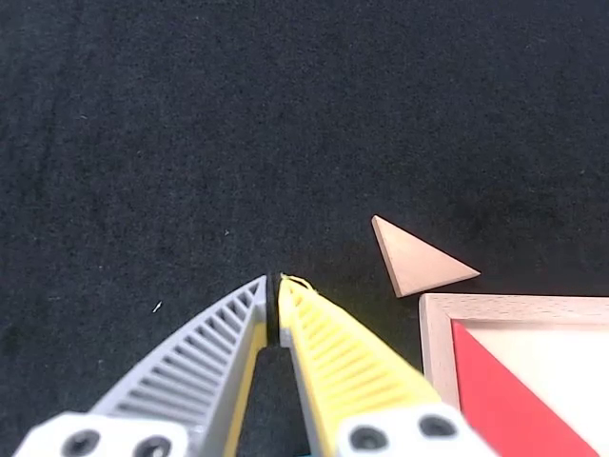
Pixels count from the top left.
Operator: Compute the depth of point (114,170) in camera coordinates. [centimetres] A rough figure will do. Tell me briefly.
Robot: Roughly 19 cm from the viewpoint.
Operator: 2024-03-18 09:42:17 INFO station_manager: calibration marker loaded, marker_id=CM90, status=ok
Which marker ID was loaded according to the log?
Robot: CM90
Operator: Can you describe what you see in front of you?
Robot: I see a dark cloth-like surface with a wooden-framed tray at the lower right, holding a red piece. A loose, light wood-coloured triangle lies just outside the frame. My ribbed grey and yellow gripper fingers reach in from the bottom.
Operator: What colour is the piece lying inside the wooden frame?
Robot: The piece inside the frame is red.
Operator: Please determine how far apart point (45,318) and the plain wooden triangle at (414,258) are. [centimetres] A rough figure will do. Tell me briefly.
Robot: Roughly 14 cm in a straight line.
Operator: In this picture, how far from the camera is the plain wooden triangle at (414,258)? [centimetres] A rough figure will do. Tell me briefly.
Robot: Depth: 17 cm.
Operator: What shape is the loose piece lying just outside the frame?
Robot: A triangle
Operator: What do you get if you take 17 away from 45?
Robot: 28
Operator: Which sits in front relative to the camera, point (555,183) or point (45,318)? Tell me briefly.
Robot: I'd say point (45,318).
